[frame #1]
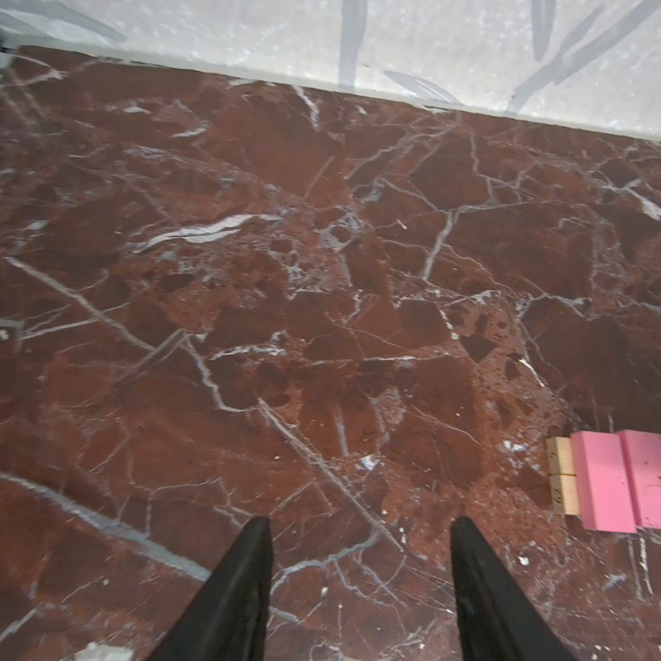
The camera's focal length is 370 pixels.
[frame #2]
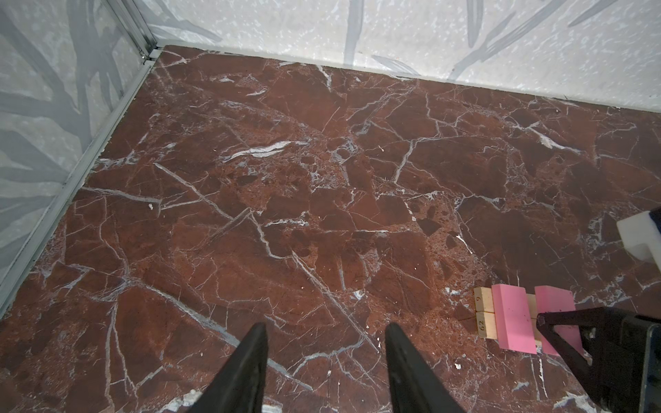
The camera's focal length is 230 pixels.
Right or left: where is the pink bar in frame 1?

Right

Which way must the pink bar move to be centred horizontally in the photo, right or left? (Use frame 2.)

Left

